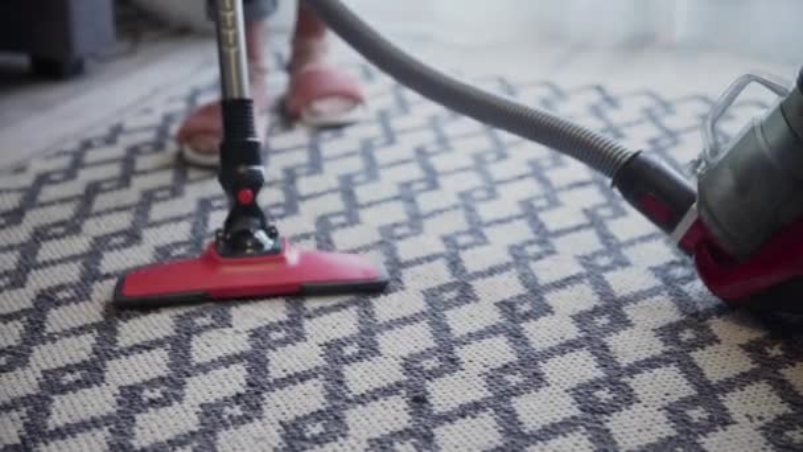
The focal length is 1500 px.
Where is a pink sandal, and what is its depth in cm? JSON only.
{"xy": [324, 97], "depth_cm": 202.4}
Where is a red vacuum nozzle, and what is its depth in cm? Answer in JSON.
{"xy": [248, 278], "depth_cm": 157.6}
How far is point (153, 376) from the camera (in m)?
1.486
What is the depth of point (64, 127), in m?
2.021
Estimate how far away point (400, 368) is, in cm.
149.5
